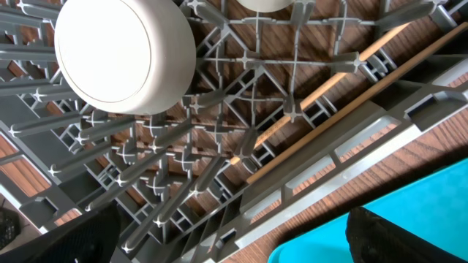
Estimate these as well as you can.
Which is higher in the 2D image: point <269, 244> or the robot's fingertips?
The robot's fingertips
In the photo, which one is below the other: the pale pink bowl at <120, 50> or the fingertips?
The fingertips
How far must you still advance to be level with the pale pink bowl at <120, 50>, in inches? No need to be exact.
5
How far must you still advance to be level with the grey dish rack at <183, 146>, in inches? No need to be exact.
7
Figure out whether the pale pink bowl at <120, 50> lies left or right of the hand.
left
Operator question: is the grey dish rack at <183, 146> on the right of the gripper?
No
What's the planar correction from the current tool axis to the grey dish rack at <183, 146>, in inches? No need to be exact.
2 left, 3 down
